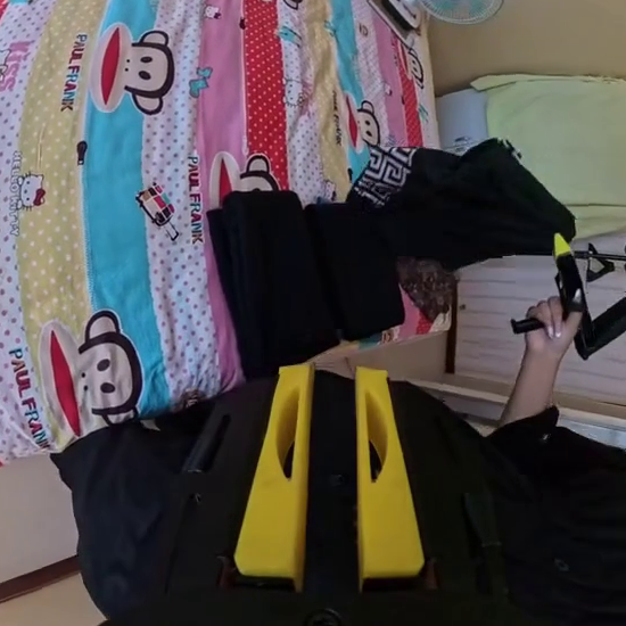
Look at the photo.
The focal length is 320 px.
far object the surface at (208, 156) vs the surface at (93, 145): the surface at (208, 156)
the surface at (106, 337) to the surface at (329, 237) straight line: 0.53 m
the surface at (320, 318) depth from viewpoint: 0.72 m
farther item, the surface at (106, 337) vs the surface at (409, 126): the surface at (409, 126)
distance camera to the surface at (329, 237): 0.78 m
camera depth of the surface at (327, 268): 0.78 m
